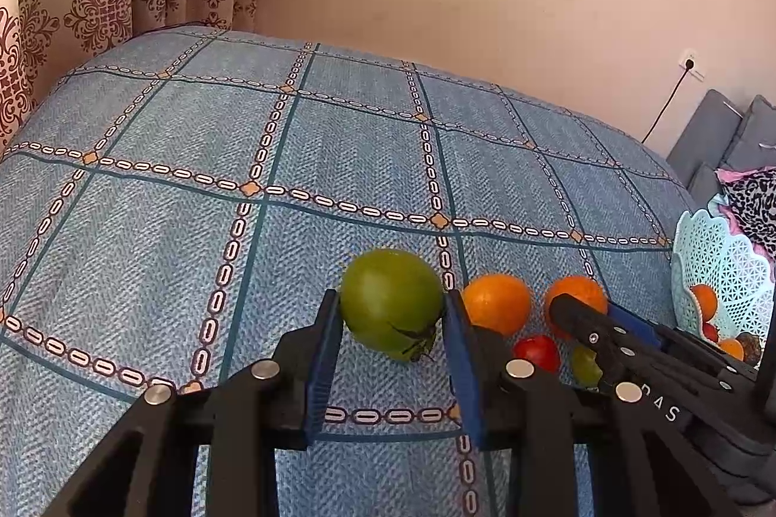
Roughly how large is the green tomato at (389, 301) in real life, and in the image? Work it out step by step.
Actual span ≈ 3.5 cm
Opposite edges: (376, 351), (404, 250)
Apparent span = √((404 − 376)² + (351 − 250)²) = 105 px
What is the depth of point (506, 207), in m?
0.284
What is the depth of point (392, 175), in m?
0.274
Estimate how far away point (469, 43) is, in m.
1.035
